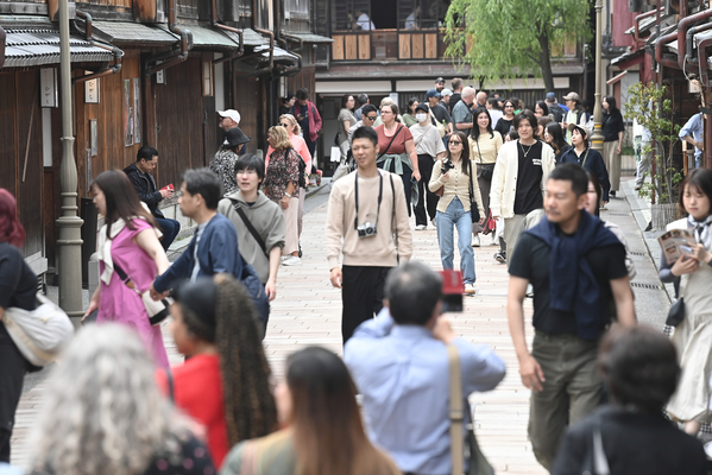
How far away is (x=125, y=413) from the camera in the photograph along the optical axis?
18.1 feet

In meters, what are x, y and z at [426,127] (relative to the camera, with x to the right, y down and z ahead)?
(1.09, -1.71, 34.59)

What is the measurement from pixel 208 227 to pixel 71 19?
12.2 metres

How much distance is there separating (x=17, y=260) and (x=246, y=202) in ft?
16.3

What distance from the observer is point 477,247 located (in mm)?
31872

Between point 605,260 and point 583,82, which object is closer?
point 605,260

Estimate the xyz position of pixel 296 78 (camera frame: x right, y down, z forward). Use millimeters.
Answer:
(-1606, -4288, 59937)

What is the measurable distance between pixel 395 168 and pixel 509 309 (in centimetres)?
1914

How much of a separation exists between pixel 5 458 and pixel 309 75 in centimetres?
5262

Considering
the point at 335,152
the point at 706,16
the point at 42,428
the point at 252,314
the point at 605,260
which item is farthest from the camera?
the point at 335,152

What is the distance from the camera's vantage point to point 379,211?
15.6m

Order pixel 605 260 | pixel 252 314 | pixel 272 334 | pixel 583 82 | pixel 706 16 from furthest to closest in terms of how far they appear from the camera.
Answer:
pixel 583 82 > pixel 706 16 > pixel 272 334 > pixel 605 260 > pixel 252 314

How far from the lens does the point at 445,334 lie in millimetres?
8031

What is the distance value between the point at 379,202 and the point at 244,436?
843 centimetres

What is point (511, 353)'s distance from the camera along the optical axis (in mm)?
18717

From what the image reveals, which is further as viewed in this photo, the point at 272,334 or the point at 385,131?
the point at 385,131

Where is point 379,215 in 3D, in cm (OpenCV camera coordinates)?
(17, -15, 1558)

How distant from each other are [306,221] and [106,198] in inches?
1034

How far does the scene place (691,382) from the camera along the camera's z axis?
1278cm

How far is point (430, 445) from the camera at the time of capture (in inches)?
306

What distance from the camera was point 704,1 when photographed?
2969 centimetres

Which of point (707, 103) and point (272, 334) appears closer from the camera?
point (272, 334)

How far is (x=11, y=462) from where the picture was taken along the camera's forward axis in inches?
525
